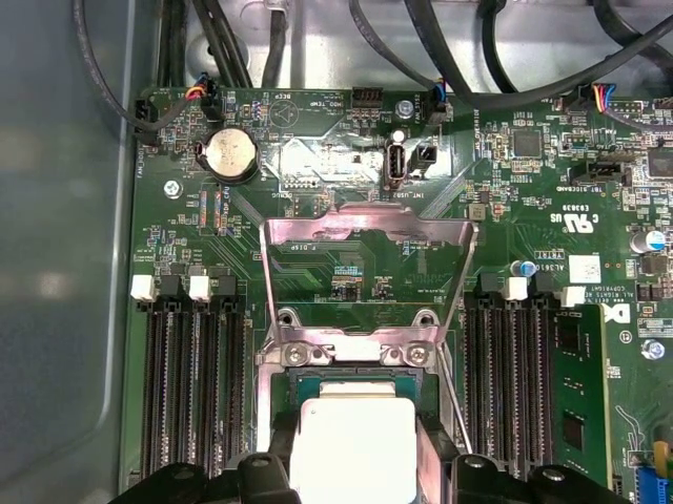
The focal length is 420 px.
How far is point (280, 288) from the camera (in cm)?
16.6
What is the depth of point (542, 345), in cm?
16.1
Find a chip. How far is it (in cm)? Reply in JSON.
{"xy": [527, 141], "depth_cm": 17.5}
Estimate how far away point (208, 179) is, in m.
0.170
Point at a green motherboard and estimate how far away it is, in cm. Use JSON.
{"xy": [564, 382], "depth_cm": 15.3}
